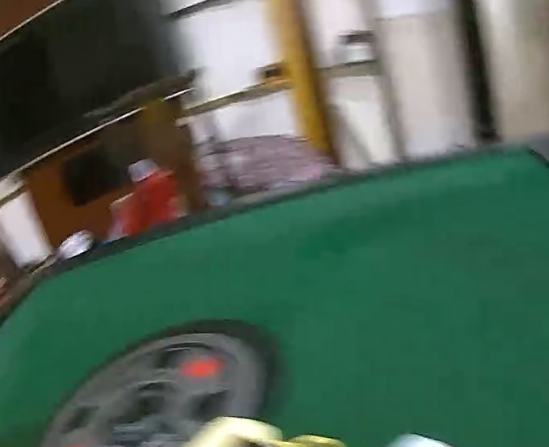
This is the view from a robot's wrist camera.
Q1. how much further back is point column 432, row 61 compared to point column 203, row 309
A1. 1.69 m.

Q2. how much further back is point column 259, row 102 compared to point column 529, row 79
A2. 0.62 m.

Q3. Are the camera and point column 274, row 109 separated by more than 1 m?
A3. Yes.

